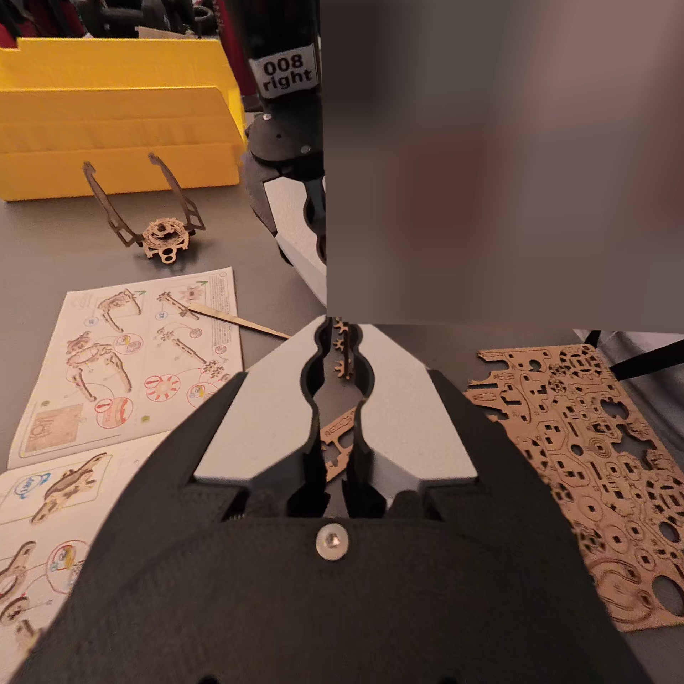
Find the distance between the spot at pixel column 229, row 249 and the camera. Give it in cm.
about 30.1 centimetres
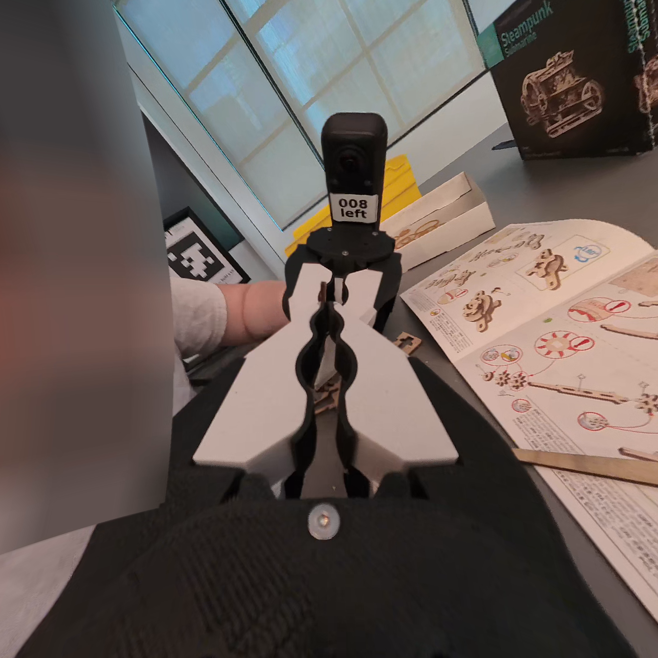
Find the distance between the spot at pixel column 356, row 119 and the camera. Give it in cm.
about 18.4 centimetres
